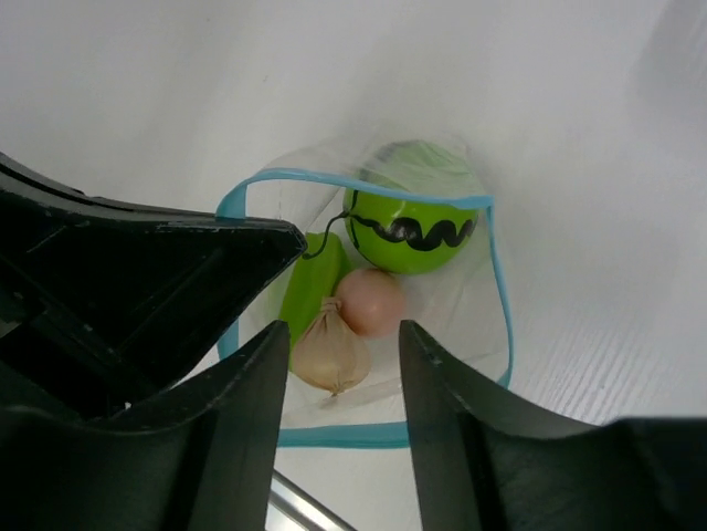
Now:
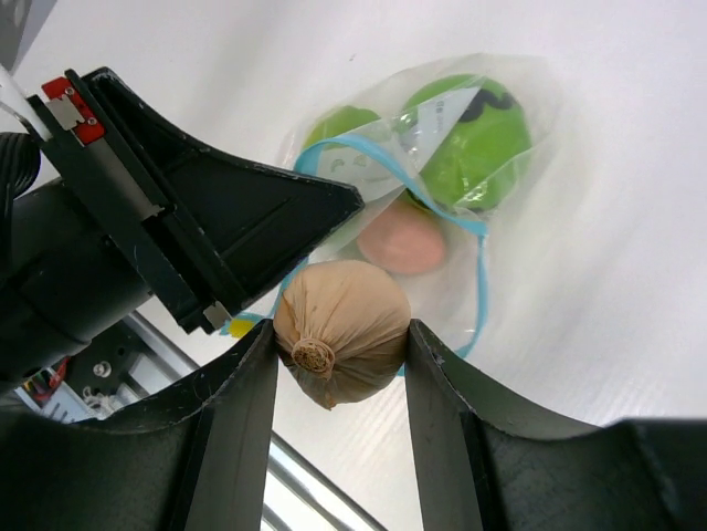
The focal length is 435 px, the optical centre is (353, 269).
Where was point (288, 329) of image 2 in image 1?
moved
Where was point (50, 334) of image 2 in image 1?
moved
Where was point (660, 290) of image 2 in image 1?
[554, 281]
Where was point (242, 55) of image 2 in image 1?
[164, 77]
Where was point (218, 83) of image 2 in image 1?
[144, 106]
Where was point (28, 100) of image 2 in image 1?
moved
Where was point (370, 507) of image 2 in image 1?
[316, 493]
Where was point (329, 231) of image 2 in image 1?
moved
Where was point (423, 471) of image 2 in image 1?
on the gripper
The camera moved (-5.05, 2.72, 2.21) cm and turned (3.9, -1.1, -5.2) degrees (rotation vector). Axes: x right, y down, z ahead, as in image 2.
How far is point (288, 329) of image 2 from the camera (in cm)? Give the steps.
In image 1: it moved, so can't triangulate
Depth by eye ≈ 13.1 cm
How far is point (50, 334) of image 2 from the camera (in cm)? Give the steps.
In image 1: it moved, so can't triangulate
Depth by eye ≈ 15.2 cm
